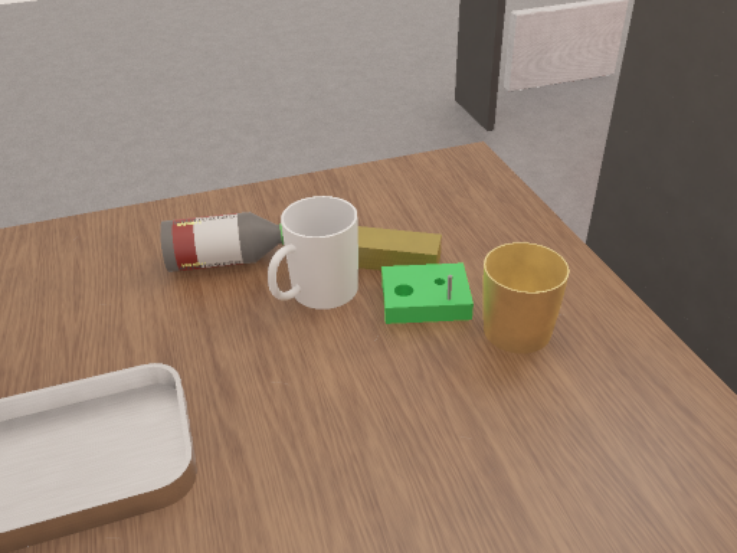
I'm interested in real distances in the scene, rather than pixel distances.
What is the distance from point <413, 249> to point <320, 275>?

13.8 cm

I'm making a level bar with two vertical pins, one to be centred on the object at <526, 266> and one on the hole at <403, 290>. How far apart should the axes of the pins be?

14.0 cm

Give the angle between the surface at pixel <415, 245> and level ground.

2 degrees

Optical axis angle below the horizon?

38 degrees

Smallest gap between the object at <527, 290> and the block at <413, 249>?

9.4 cm

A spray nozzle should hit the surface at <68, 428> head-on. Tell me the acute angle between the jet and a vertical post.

0 degrees

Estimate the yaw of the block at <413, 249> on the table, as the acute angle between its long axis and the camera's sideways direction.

12 degrees

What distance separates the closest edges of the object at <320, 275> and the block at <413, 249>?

0.7 cm

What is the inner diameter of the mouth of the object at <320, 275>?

8.5 cm

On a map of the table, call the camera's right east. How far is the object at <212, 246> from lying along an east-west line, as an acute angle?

9 degrees

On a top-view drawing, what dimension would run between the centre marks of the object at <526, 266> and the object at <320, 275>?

24.6 cm

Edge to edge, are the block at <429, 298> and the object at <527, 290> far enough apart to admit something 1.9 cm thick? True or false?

False

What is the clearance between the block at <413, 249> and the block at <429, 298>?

0.6 cm

